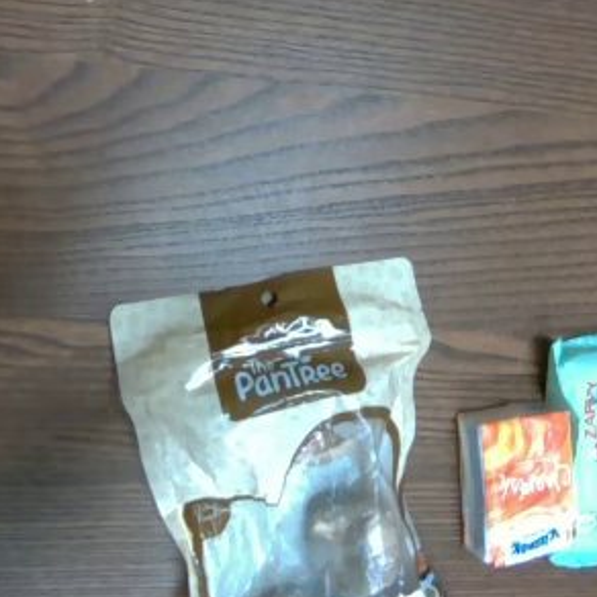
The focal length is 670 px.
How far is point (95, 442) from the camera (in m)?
0.318
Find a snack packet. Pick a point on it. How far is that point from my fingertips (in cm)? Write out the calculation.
Where the fingertips would meet: at (248, 526), depth ≈ 9.5 cm
Snack packet: at (264, 364), depth ≈ 31.0 cm
Forward = object depth − fingertip depth = 31.0 − 9.5 = 21.5 cm
Right of the fingertips ≈ 0.5 cm
Down from the fingertips ≈ 0.0 cm
Distance = √(forward² + right² + down²) = √(21.5² + 0.5² + 0.0²) = 21.5 cm
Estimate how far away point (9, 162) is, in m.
0.304
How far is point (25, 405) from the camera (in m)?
0.311
